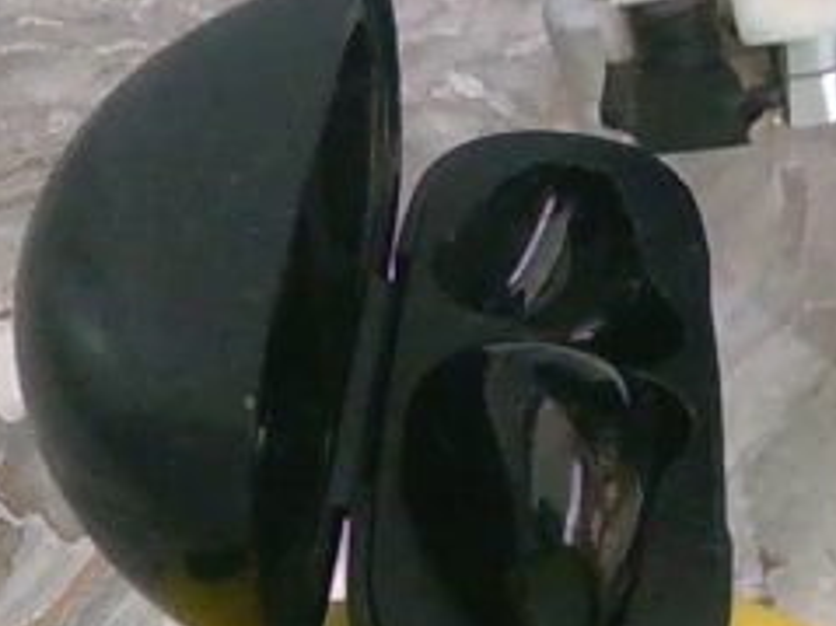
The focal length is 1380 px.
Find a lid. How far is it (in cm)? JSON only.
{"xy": [208, 246], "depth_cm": 7.1}
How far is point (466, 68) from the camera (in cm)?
29.2
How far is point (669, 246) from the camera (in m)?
0.09
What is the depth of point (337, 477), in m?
0.08
